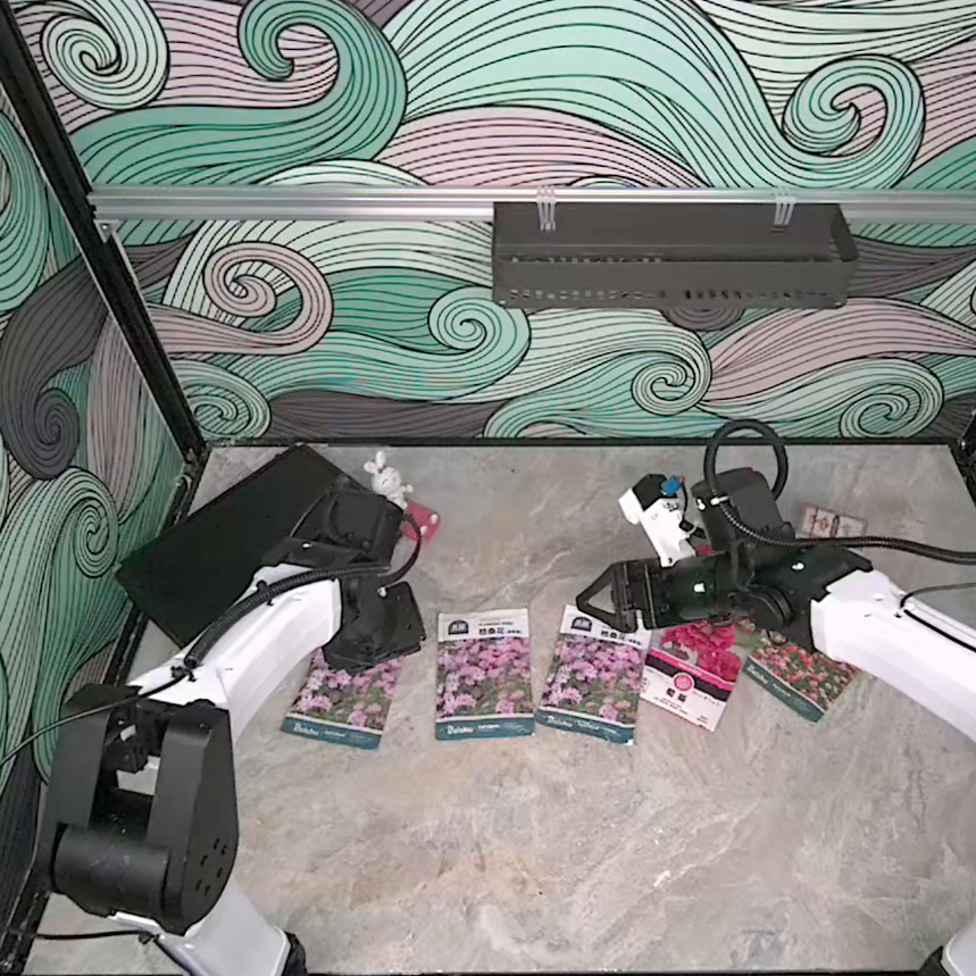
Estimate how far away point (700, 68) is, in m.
0.87
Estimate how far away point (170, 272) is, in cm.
106.2
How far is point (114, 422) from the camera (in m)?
1.08
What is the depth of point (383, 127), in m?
0.92
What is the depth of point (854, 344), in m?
1.15
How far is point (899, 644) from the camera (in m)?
0.56
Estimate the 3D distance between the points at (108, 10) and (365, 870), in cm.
90.4
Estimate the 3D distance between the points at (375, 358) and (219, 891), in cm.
81.4
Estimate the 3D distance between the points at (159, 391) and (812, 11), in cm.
94.8
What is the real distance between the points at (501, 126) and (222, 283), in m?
0.42
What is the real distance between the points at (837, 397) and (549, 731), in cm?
66.5
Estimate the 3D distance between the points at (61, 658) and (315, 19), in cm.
75.2
